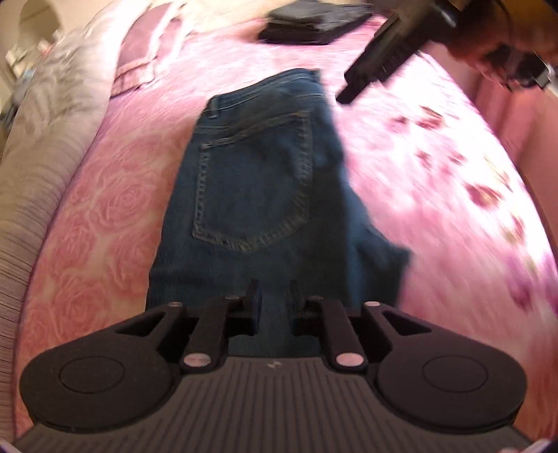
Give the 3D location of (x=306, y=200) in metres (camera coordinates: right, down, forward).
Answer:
(0.031, -0.023, 0.262)

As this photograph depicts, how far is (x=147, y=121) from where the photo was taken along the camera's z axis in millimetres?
460

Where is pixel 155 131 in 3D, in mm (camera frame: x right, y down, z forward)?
(-232, -175, 438)

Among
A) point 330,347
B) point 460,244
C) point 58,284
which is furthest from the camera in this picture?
point 58,284

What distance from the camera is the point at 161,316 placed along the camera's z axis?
84 mm

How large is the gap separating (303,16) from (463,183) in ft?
1.757

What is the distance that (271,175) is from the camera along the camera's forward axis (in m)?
0.289

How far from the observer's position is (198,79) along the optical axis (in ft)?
1.684

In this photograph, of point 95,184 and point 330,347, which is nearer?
point 330,347

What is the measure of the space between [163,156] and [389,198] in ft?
1.136

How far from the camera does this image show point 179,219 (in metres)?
0.292

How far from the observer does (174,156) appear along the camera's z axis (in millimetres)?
389

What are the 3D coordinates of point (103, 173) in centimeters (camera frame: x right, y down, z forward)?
(-32.8, -9.4, 40.7)

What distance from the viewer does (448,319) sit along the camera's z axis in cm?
18.0

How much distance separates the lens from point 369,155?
0.297 meters

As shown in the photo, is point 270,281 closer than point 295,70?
Yes

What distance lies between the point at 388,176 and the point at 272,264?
6.46 inches

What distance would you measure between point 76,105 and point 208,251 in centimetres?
51.4

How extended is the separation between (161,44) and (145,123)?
36.7 cm

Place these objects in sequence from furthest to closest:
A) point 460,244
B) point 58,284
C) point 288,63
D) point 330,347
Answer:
point 288,63 > point 58,284 > point 460,244 > point 330,347

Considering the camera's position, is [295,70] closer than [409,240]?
No

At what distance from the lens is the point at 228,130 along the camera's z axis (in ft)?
1.114

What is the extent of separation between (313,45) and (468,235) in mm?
547
